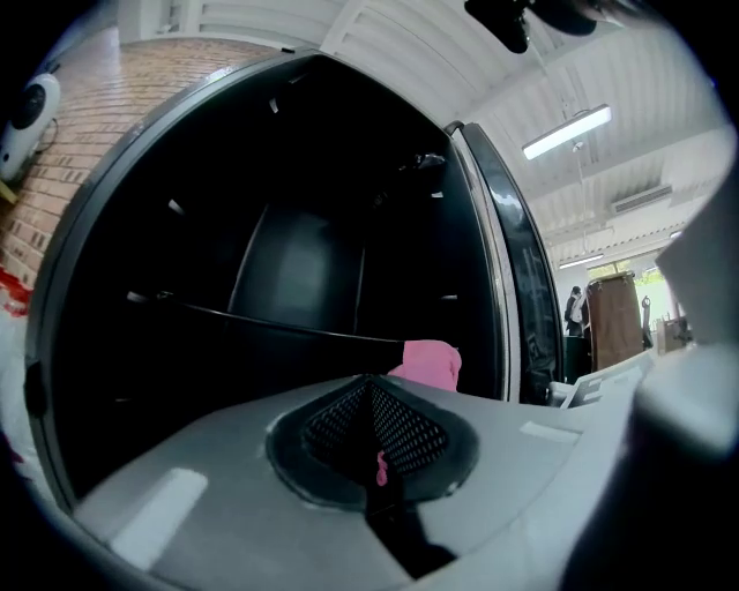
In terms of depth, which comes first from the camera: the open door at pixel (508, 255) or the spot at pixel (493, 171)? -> open door at pixel (508, 255)
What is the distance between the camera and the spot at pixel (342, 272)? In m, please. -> 0.433
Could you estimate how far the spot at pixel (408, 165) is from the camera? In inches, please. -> 12.0
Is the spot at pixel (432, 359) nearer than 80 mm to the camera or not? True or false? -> false
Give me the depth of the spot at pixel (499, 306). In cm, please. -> 17.3
